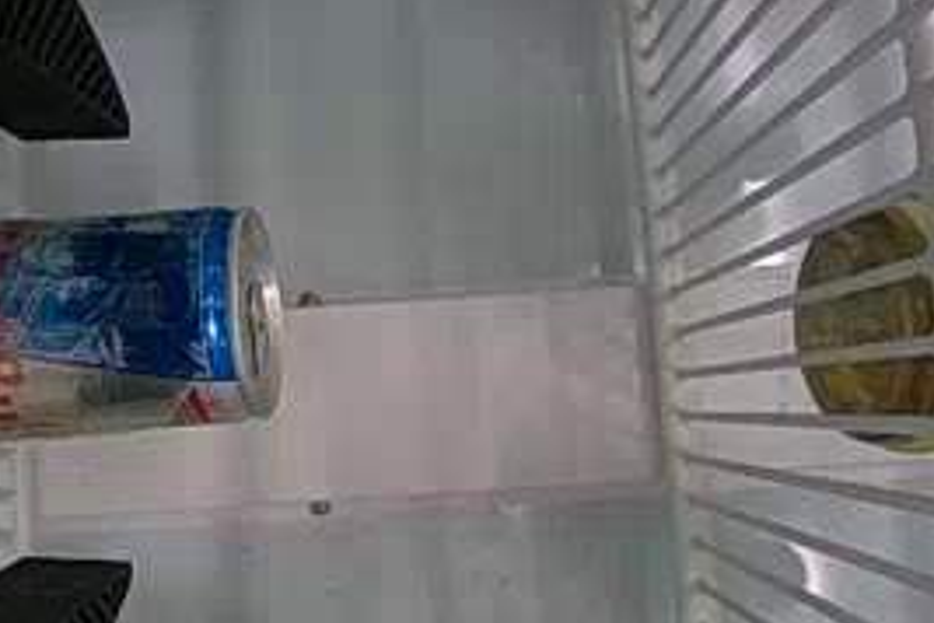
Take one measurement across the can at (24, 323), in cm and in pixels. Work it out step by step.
Real size: about 4.8 cm
Endpoints: (18, 223), (31, 436)
Size in pixels = sqrt((31 - 18)^2 + (436 - 223)^2) = 213 px
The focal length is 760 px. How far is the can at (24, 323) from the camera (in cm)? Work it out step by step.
Depth = focal length * real size / size in pixels = 760 * 4.8 / 213 = 17.1 cm
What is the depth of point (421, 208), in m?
0.342
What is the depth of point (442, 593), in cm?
33.2
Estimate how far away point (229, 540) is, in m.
0.335
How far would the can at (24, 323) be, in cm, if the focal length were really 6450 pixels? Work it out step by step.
Depth = focal length * real size / size in pixels = 6450 * 4.8 / 213 = 145.4 cm
